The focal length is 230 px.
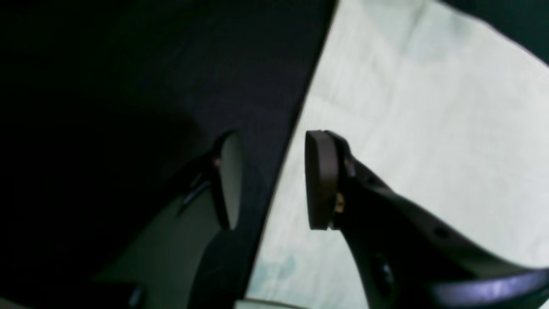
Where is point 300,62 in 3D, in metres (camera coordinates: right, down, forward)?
(0.018, -0.078, 0.192)

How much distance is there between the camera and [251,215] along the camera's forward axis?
0.18 m

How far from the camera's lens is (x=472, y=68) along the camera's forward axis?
19.9cm

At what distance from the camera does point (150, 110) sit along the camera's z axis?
0.18 m

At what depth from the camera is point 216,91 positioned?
0.617 ft

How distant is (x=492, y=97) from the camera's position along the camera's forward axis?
19.7 centimetres

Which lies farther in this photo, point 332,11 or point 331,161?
point 332,11

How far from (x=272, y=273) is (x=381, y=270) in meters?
0.13

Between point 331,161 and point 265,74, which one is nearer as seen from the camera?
point 331,161

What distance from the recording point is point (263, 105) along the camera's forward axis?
188 millimetres

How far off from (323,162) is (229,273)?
0.447 ft

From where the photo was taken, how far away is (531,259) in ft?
0.61

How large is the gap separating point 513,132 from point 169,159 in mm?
287

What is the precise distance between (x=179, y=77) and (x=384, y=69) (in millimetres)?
169

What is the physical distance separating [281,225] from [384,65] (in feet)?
0.52

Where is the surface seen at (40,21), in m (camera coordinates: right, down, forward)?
(-0.195, -0.110, 0.185)

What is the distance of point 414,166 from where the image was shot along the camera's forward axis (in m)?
0.19

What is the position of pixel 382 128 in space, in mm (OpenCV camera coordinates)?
(85, -24, 190)

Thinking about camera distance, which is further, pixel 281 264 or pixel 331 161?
pixel 281 264

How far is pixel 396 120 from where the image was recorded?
191 mm
